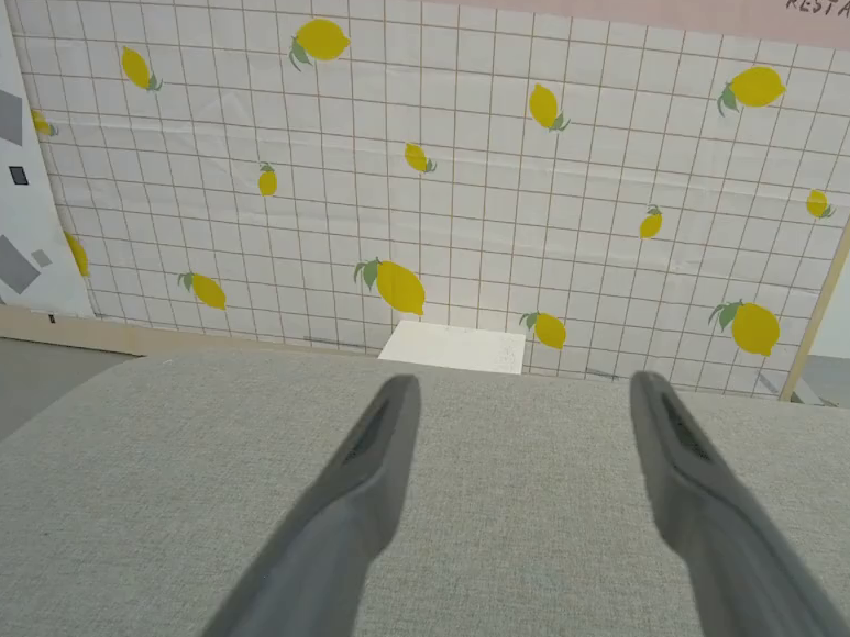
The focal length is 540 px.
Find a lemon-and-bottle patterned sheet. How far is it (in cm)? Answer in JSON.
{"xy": [352, 161], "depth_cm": 81.3}
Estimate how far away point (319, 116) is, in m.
0.785
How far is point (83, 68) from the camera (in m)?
0.772
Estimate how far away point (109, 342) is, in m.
1.022
